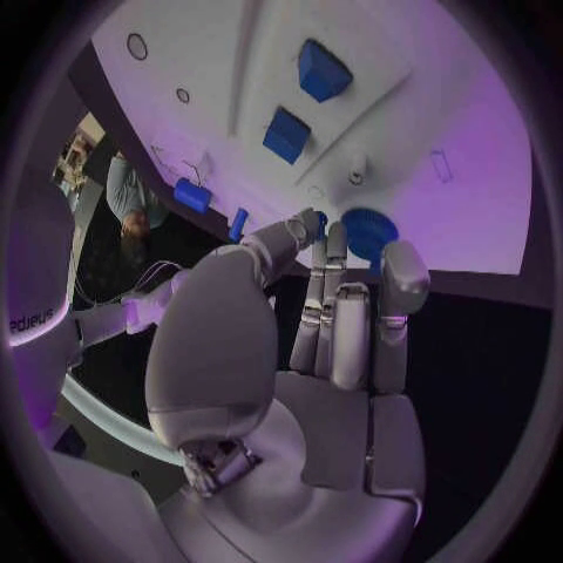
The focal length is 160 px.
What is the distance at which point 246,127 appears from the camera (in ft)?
0.315

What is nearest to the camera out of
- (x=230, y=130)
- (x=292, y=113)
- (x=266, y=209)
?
(x=292, y=113)

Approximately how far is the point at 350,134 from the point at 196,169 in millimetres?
155

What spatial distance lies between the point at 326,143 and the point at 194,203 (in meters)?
0.225

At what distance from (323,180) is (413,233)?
0.293ft

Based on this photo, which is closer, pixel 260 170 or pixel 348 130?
pixel 348 130

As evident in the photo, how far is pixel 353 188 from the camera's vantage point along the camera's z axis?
10.9 centimetres

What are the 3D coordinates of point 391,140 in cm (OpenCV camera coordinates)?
(6.0, -6.3, 6.3)

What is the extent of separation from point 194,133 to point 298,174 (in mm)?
106

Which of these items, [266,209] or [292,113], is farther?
[266,209]

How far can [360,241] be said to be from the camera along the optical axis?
13.8 cm

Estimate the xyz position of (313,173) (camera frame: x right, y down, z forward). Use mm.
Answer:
(24, -69, 114)

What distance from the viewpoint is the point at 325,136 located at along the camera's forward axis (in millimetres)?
76

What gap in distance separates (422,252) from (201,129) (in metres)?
0.229

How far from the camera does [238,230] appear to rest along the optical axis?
0.209 m

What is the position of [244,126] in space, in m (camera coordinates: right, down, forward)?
(-0.029, -0.094, 0.096)

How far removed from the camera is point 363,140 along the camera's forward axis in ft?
0.236

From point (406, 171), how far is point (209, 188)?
255 millimetres

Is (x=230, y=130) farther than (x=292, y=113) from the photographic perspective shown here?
Yes

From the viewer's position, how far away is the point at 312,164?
10.7 cm

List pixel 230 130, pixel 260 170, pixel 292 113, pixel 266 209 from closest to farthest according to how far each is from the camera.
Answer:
1. pixel 292 113
2. pixel 230 130
3. pixel 260 170
4. pixel 266 209

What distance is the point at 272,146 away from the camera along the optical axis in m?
0.077

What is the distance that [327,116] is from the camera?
2.55 inches
